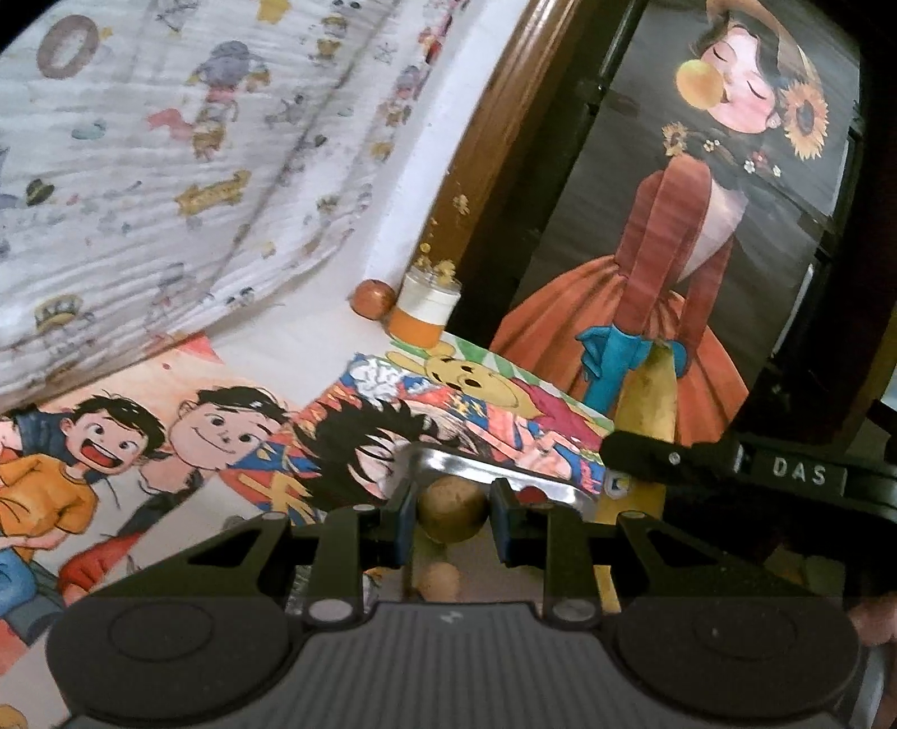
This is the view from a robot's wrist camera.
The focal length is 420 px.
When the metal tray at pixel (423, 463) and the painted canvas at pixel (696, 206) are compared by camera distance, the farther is the painted canvas.
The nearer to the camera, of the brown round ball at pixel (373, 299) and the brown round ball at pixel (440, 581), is the brown round ball at pixel (440, 581).
